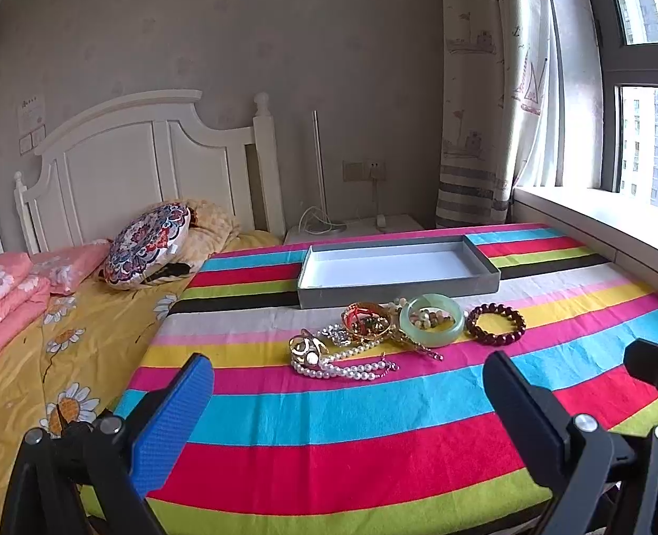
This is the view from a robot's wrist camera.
**How much distance separates the camera from the patterned cushion @ [147, 244]?**
0.911 m

**Estimate how far from the lens the striped cloth @ [376, 424] is.**
0.263 m

**Am I right that the spot at pixel [533, 38] is closer to the camera than the empty grey tray @ [400, 286], or not? Reply YES or NO.**
NO

**Let me know the depth of the spot at pixel [487, 42].**
0.794 m

**Could you estimate how far the spot at pixel [436, 463] is from the camera?**
0.215 m

**Can you tell how far the spot at pixel [120, 69] is from the camera?**
1.049 m

**Which is the more faraway one, the spot at pixel [77, 255] or the spot at pixel [534, 183]?**
the spot at pixel [77, 255]

**From where this photo was taken, how far away is the spot at pixel [251, 209]?**
1.303 m

